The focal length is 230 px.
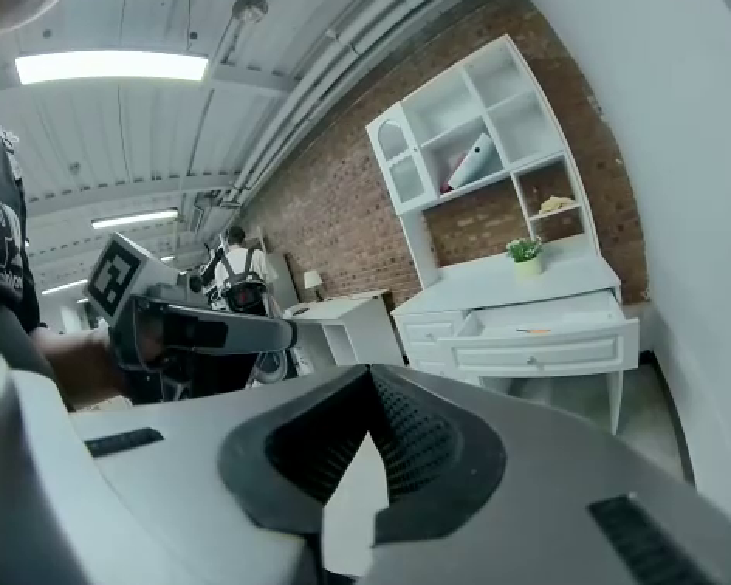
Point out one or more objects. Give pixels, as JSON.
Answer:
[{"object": "screwdriver", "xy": [538, 331]}]

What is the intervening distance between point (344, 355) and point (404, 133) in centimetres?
168.9

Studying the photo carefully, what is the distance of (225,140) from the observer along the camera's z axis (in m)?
2.22

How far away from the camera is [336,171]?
2.05 meters

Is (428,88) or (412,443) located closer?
(412,443)

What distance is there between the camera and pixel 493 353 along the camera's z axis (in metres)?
0.68

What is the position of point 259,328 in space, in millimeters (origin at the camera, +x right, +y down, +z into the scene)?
(-82, 30, 174)

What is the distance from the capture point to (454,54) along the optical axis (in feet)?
3.33

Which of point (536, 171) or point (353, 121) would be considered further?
point (353, 121)

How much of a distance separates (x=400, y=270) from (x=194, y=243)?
500.6cm

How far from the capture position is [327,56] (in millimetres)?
1148

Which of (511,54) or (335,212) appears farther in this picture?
(335,212)

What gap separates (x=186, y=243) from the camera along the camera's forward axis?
4512 mm

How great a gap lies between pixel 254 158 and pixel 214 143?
636 mm

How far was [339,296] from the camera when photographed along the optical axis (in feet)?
8.54

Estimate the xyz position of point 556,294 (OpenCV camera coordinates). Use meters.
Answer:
(0.681, 0.031, 0.698)

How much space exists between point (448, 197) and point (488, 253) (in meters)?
0.48

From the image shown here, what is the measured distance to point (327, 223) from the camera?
2.38 m
